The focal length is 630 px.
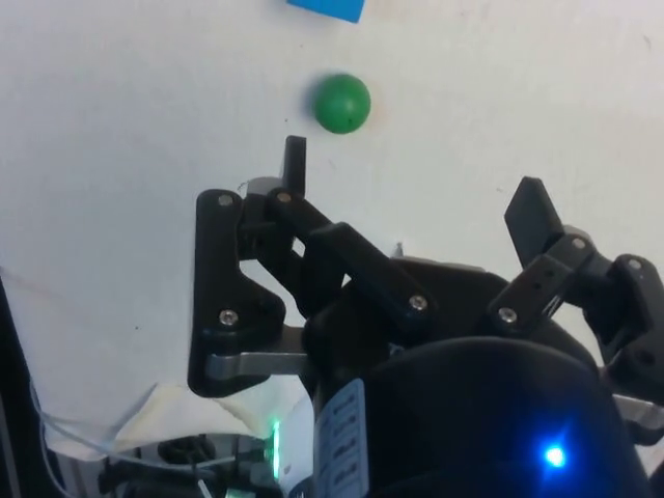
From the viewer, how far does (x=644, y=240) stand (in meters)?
0.607

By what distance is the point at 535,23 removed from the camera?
0.470m

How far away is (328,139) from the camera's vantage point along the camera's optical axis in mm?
525

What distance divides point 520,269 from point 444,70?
0.228 m

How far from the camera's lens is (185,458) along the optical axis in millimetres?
800

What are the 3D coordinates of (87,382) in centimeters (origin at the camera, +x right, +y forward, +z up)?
(-27.5, 70.9, -13.6)

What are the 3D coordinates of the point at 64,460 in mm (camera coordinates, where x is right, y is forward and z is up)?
(-341, 806, -253)

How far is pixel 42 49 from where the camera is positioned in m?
0.467

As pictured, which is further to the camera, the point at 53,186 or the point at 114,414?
the point at 114,414

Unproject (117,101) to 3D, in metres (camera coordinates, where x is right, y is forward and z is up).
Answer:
(-0.169, 0.496, 0.124)

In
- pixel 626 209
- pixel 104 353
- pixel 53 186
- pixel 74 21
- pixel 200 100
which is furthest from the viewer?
pixel 104 353

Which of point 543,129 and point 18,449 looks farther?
point 18,449

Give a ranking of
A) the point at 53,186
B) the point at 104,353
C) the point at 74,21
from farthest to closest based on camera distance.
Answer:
the point at 104,353, the point at 53,186, the point at 74,21

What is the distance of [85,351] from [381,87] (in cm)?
42.1

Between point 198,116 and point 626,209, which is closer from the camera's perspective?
point 198,116

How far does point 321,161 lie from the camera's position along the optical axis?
53.7 centimetres

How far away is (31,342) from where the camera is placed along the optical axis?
666mm

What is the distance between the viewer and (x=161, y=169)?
537mm

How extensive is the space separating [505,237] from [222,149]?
0.274 metres

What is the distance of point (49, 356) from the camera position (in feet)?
2.230

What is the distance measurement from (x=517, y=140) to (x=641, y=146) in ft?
0.356

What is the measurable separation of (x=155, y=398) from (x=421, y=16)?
0.500 m

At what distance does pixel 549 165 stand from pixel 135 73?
349mm
